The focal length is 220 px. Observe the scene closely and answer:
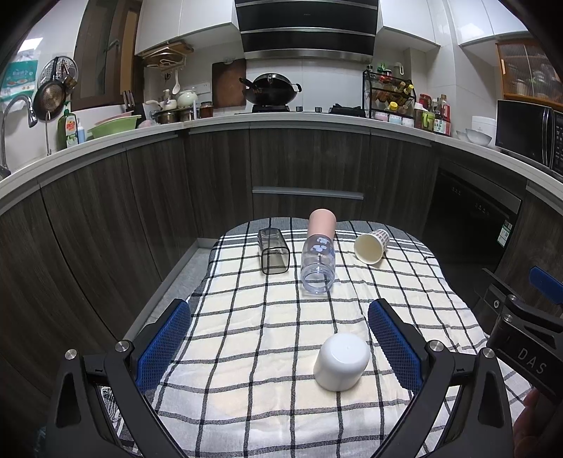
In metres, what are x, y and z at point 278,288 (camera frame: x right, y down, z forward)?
(-0.001, 0.094, 0.405)

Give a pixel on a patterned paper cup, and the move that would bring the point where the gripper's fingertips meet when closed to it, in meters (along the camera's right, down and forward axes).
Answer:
(370,246), offset (0.204, -0.019, 0.322)

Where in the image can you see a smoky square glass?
(273, 251)

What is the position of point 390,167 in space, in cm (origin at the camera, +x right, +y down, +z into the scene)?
(55.4, -35.6, 93.7)

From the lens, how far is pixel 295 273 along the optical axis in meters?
0.445

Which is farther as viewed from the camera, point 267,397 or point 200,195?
point 200,195

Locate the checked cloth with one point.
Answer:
[246,338]

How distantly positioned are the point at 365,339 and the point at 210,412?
249mm

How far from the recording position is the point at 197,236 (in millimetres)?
1314

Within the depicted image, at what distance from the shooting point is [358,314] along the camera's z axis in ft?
1.117

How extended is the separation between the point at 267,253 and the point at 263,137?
2.286 ft

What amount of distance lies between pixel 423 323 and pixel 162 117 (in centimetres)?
180.6

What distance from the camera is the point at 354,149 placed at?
924 millimetres

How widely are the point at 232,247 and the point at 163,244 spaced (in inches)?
24.56

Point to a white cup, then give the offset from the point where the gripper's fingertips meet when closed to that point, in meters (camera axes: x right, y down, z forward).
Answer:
[340,362], offset (0.070, 0.104, 0.078)

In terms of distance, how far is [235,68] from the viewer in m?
1.185

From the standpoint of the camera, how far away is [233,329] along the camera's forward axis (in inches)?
12.57

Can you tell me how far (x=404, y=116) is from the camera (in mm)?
1017

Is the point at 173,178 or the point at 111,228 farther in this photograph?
the point at 173,178

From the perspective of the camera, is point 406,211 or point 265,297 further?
point 406,211

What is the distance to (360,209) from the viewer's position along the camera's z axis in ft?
3.528
